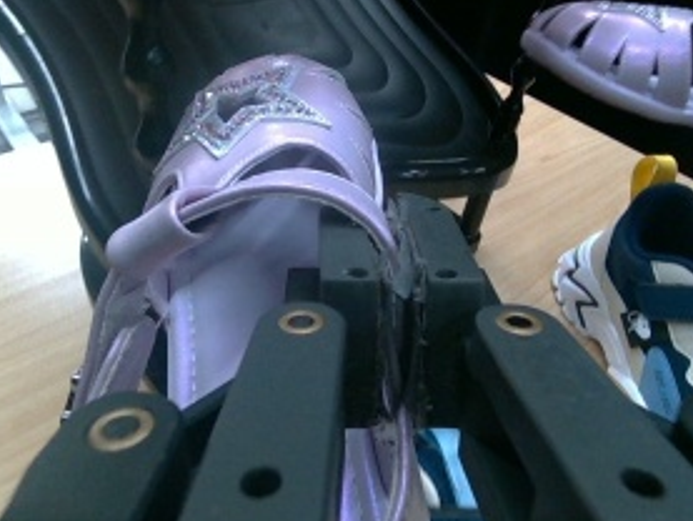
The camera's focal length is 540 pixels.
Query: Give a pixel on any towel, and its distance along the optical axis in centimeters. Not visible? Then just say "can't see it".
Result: can't see it
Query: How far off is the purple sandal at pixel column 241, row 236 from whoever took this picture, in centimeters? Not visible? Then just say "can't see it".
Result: The camera is 12.0 cm from the purple sandal at pixel column 241, row 236.
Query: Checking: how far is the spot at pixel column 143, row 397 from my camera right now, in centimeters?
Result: Roughly 6.5 cm from the viewpoint.
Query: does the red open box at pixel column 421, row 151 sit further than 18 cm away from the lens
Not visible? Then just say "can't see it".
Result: can't see it
